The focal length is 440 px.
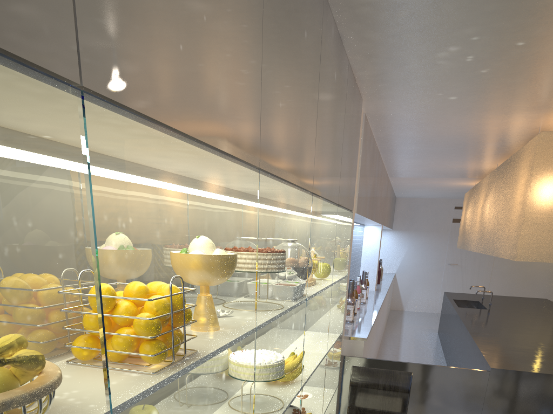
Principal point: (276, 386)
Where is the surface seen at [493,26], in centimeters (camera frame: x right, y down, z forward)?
(44, -73, 90)

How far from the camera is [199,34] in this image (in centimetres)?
39

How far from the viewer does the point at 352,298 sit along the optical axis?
2112mm

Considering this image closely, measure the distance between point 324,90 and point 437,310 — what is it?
181 inches

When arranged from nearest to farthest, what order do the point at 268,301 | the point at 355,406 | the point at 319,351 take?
the point at 268,301, the point at 319,351, the point at 355,406

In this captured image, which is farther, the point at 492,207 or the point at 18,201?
the point at 492,207

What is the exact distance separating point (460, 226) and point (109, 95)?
3.76 m

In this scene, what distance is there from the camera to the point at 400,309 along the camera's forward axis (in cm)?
524

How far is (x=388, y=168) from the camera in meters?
2.84

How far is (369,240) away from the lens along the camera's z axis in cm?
329

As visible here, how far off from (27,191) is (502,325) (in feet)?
8.69

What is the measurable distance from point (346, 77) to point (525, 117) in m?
0.84

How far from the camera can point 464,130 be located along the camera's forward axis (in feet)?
5.78

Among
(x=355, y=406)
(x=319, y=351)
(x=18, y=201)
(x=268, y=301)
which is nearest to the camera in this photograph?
(x=18, y=201)

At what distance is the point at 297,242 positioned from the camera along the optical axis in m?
0.83

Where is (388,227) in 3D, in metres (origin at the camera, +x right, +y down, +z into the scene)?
(1.00, -1.42, 3.97)

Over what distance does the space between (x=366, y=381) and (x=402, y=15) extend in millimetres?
910

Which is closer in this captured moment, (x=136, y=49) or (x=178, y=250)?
(x=136, y=49)

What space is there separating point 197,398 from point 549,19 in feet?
3.36

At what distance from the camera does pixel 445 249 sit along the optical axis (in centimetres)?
491

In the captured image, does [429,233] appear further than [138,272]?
Yes

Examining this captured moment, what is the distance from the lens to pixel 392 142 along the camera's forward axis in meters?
2.04

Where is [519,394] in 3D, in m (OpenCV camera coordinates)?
(0.90, 0.03, 1.64)
